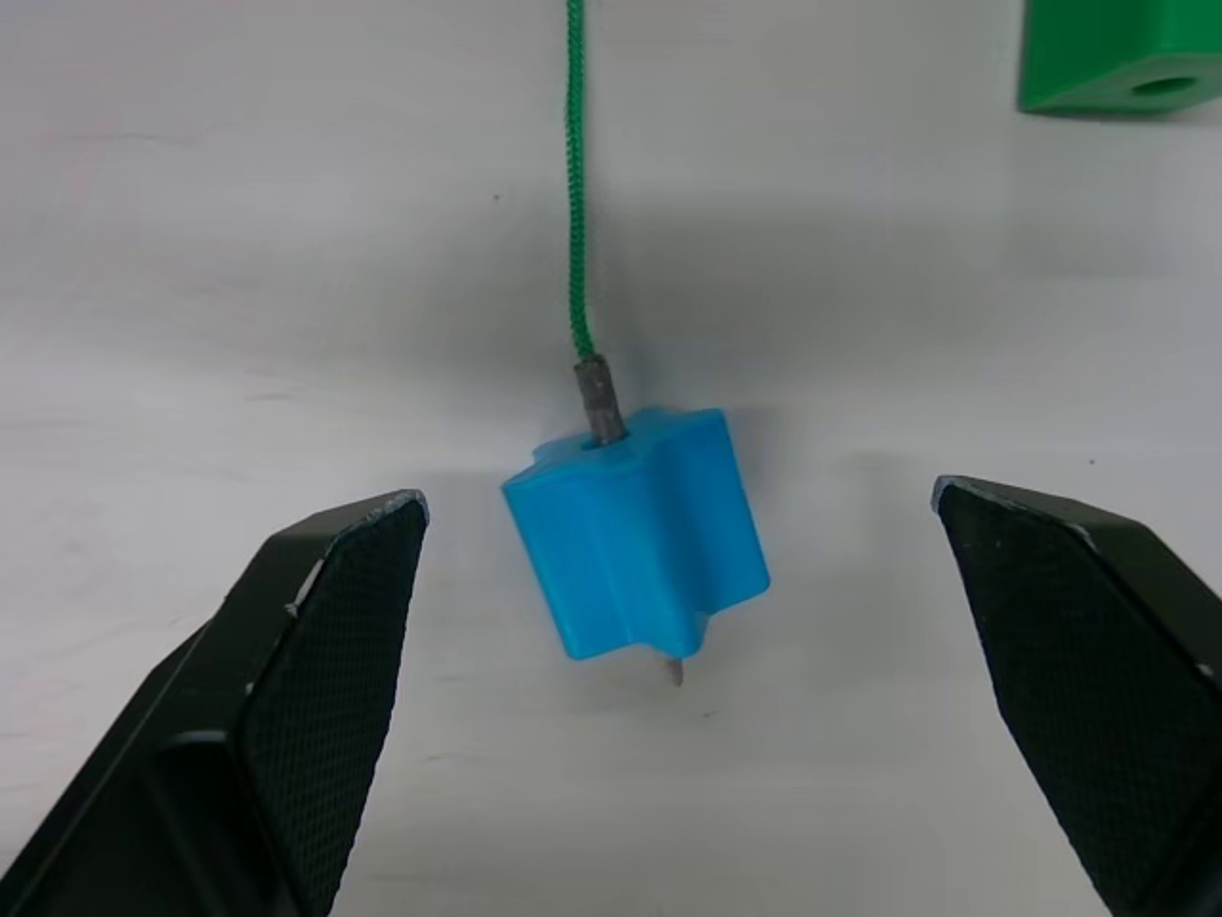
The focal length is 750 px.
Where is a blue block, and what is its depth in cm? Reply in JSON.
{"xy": [638, 530], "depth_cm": 9.9}
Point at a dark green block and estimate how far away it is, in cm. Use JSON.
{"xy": [1096, 56], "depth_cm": 10.6}
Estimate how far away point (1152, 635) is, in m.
0.063
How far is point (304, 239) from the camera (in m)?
0.112
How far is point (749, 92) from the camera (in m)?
0.116
